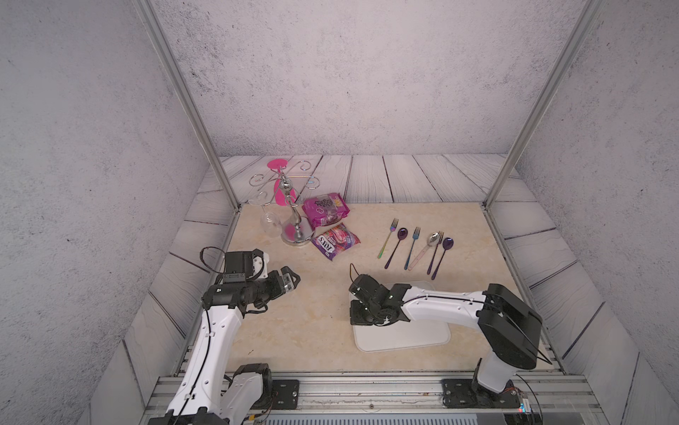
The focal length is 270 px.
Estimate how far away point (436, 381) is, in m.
0.79
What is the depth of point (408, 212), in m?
1.21
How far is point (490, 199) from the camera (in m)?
1.23
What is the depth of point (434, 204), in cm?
125.1
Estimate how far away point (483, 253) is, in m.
1.07
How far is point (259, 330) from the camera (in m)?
0.87
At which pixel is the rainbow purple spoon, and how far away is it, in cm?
(402, 234), 110.9 cm
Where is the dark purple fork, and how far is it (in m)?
(440, 234), 1.110 m
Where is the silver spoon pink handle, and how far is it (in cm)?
(433, 239), 108.3 cm
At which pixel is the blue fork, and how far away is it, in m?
(416, 232), 1.126 m
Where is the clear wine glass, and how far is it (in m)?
(271, 225), 0.945 m
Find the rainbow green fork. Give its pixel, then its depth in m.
(393, 228), 1.145 m
